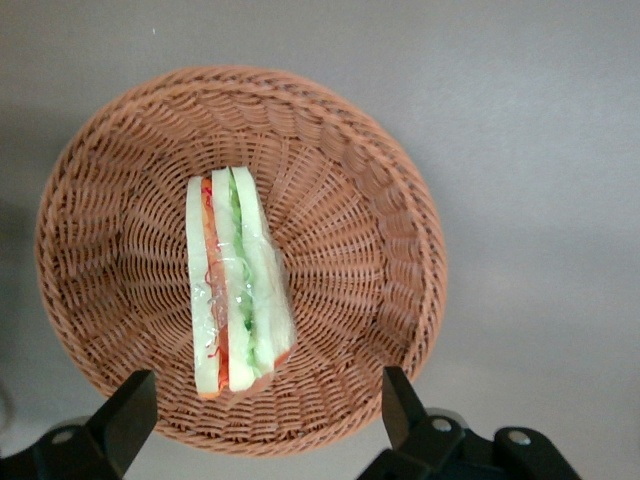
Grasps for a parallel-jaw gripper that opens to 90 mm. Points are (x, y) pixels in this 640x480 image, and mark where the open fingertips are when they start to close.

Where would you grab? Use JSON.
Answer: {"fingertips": [[184, 354], [288, 304]]}

